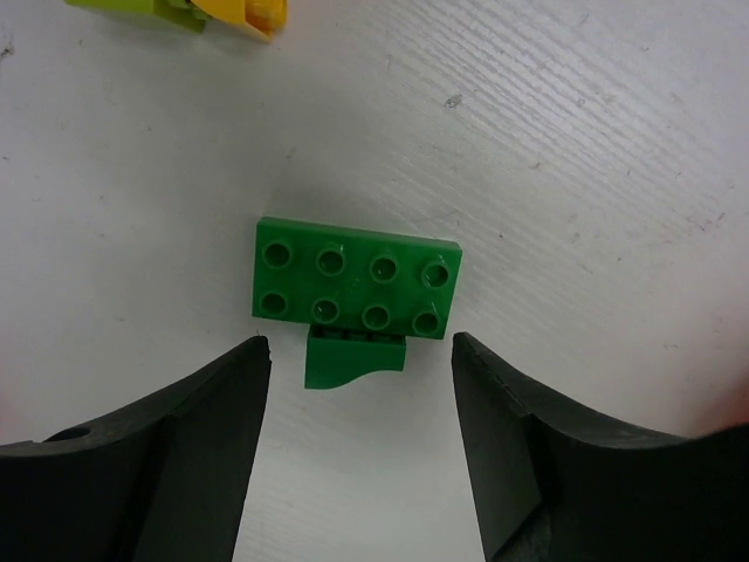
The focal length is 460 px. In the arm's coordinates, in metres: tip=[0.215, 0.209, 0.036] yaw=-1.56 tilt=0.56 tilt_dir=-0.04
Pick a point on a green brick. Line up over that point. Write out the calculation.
Green brick: pixel (325, 275)
Going straight down, the gripper lands at: (360, 344)
Error right in the image: about -0.010 m
Error up in the image: about 0.025 m
Image right, in the arm's axes = (cos(yaw), sin(yaw)) = (cos(-1.56), sin(-1.56)) = (0.011, -1.000)
Image up, in the arm's axes = (-sin(yaw), cos(yaw)) = (1.000, 0.011)
Move = error right * image right + error up * image up = -0.010 * (0.011, -1.000) + 0.025 * (1.000, 0.011) = (0.025, 0.010) m
New position = tip + move = (0.215, 0.209) + (0.025, 0.010) = (0.240, 0.219) m
Length of the move = sqrt(0.025^2 + 0.010^2) = 0.027 m
Lined up before moving (within 0.02 m)? 0.027 >= 0.02, so no
